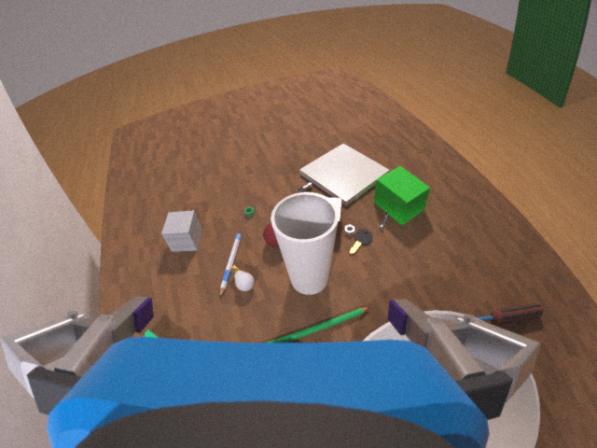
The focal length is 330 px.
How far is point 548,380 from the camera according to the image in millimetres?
283

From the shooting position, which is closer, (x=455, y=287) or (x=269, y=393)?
(x=269, y=393)

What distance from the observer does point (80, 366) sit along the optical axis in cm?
7.2

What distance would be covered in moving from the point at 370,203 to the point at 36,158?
80.3cm

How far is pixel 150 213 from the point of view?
508 mm

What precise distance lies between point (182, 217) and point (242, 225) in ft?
0.284

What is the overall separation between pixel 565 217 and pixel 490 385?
1.880 m

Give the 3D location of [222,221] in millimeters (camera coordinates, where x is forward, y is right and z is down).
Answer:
(483, -112, -3)

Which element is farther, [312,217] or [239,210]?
[239,210]

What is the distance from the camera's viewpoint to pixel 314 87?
29.80 inches

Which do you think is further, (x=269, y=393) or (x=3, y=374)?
(x=3, y=374)

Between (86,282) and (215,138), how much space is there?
54.9cm

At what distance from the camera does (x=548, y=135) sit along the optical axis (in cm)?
185.5

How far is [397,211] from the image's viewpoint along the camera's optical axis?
446mm

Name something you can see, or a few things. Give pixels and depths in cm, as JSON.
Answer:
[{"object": "screwdriver", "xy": [514, 314], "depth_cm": 32.9}, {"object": "pencil", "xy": [229, 263], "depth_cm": 42.3}, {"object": "ball", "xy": [270, 236], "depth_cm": 42.2}, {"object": "cup", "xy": [306, 224], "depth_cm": 37.2}, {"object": "key", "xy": [361, 239], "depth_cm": 43.9}, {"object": "pen", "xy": [319, 327], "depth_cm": 35.7}]

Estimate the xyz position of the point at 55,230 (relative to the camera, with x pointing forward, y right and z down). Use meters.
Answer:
(0.683, -0.608, 0.015)

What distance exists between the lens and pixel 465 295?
1.221ft

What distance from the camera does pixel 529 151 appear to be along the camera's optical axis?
173.8 centimetres
